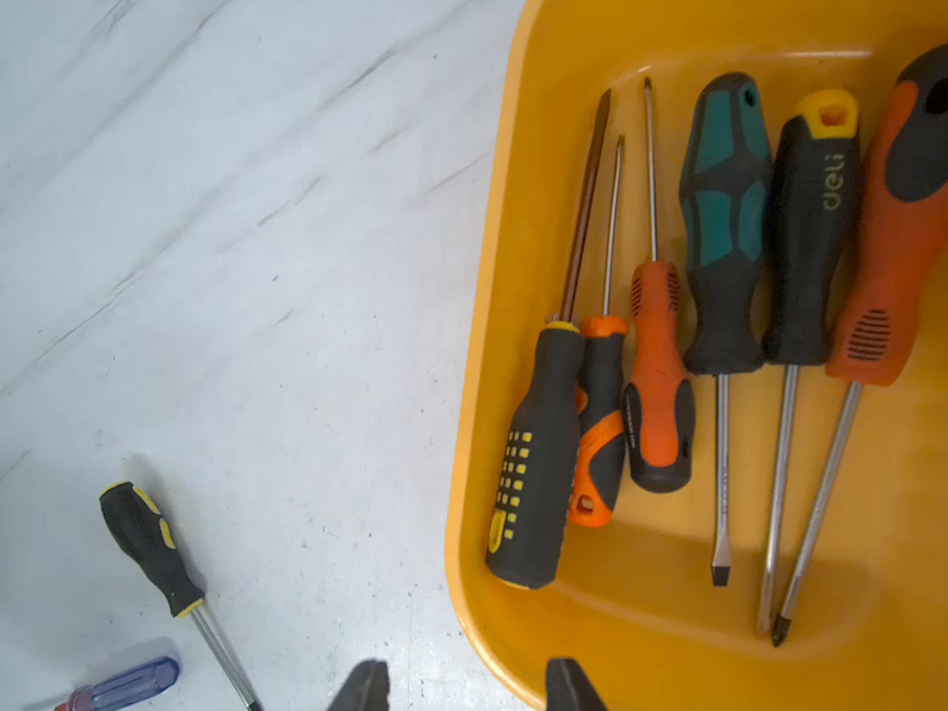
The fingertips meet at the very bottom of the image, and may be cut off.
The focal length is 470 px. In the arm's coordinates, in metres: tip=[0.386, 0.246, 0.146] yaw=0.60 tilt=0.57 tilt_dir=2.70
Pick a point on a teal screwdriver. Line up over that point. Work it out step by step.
Teal screwdriver: pixel (726, 170)
Going straight down, the gripper lands at: (538, 573)
Gap right in the image ≈ 0.063 m
Gap up in the image ≈ 0.131 m
Image right, in the arm's axes = (cos(yaw), sin(yaw)) = (cos(0.60), sin(0.60)) = (0.825, 0.565)
Image up, in the arm's axes = (-sin(yaw), cos(yaw)) = (-0.565, 0.825)
Move = gap right × image right + gap up × image up = 0.063 × (0.825, 0.565) + 0.131 × (-0.565, 0.825) = (-0.022, 0.144) m
New position = tip + move = (0.386, 0.246) + (-0.022, 0.144) = (0.364, 0.390) m
Length of the move = √((-0.022)² + 0.144²) = 0.146 m
Lined up before moving (within 0.02 m)? 0.146 ≥ 0.02, so no
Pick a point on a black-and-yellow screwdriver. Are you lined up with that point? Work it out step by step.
Black-and-yellow screwdriver: pixel (533, 493)
Going straight down, the gripper lands at: (538, 573)
Gap right in the image ≈ -0.001 m
Gap up in the image ≈ 0.026 m
Image right, in the arm's axes = (cos(yaw), sin(yaw)) = (cos(0.60), sin(0.60)) = (0.825, 0.565)
Image up, in the arm's axes = (-sin(yaw), cos(yaw)) = (-0.565, 0.825)
Move = gap right × image right + gap up × image up = -0.001 × (0.825, 0.565) + 0.026 × (-0.565, 0.825) = (-0.016, 0.021) m
New position = tip + move = (0.386, 0.246) + (-0.016, 0.021) = (0.370, 0.267) m
Length of the move = √((-0.016)² + 0.021²) = 0.026 m
Lined up (within 0.02 m)? 0.026 ≥ 0.02, so no
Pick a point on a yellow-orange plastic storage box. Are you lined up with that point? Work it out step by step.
Yellow-orange plastic storage box: pixel (904, 707)
Going straight down, the gripper lands at: (538, 573)
Gap right in the image ≈ 0.111 m
Gap up in the image ≈ -0.030 m
Image right, in the arm's axes = (cos(yaw), sin(yaw)) = (cos(0.60), sin(0.60)) = (0.825, 0.565)
Image up, in the arm's axes = (-sin(yaw), cos(yaw)) = (-0.565, 0.825)
Move = gap right × image right + gap up × image up = 0.111 × (0.825, 0.565) + (-0.030) × (-0.565, 0.825) = (0.109, 0.038) m
New position = tip + move = (0.386, 0.246) + (0.109, 0.038) = (0.495, 0.284) m
Length of the move = √(0.109² + 0.038²) = 0.115 m
Lined up (within 0.02 m)? 0.115 ≥ 0.02, so no
